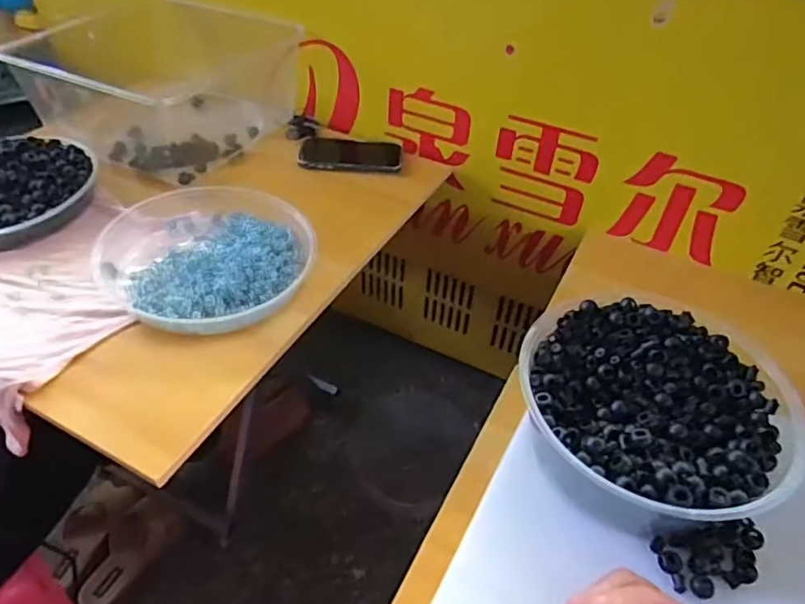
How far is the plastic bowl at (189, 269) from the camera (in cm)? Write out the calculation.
Opposite edges: (91, 259), (314, 259)
Real span ≈ 26.9 cm
Apparent span = 314 - 91 = 223 px
Focal length ≈ 580 px
Depth = focal length × real span / apparent span = 580 × 26.9 / 223 = 70.0 cm
